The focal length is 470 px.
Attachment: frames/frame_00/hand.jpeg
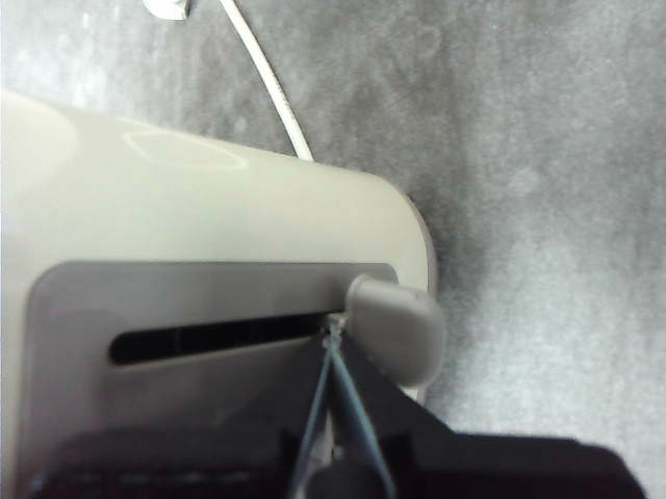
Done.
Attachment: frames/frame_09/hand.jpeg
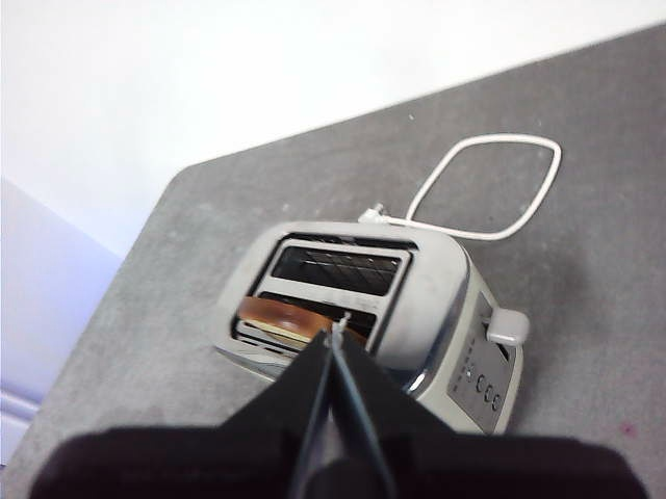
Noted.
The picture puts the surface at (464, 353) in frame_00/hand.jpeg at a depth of 7.3 inches.
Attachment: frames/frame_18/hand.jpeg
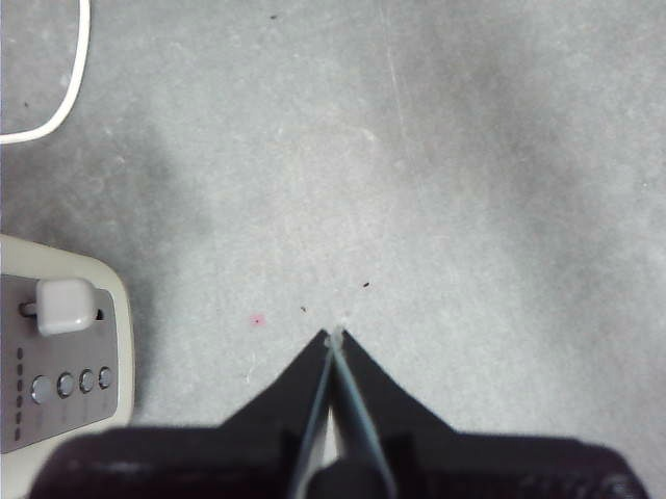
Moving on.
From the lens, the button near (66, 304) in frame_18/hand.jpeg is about 9.3 inches away.
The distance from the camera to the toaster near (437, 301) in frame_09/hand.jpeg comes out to 13.1 inches.
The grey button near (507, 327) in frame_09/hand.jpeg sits 13.6 inches from the camera.
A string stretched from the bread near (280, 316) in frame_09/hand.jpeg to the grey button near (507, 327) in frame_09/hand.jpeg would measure 6.8 inches.
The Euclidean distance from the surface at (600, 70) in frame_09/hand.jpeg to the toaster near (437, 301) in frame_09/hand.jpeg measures 18.8 inches.
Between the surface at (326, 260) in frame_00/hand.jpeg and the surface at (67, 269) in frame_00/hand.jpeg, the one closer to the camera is the surface at (67, 269) in frame_00/hand.jpeg.
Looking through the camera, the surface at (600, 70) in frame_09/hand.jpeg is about 24.2 inches away.
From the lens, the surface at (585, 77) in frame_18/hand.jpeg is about 15.3 inches away.
